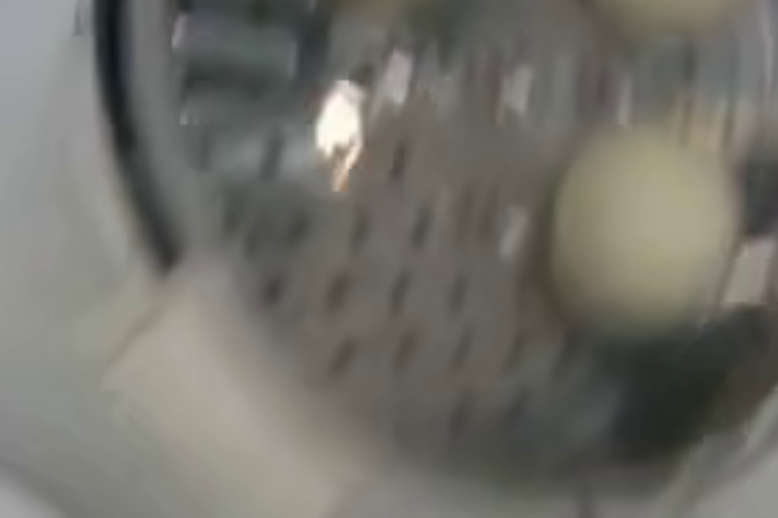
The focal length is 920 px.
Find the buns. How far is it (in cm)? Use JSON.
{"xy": [643, 225], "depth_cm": 31.8}
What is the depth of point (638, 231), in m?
0.32
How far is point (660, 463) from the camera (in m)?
0.34
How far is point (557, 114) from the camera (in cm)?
33.0
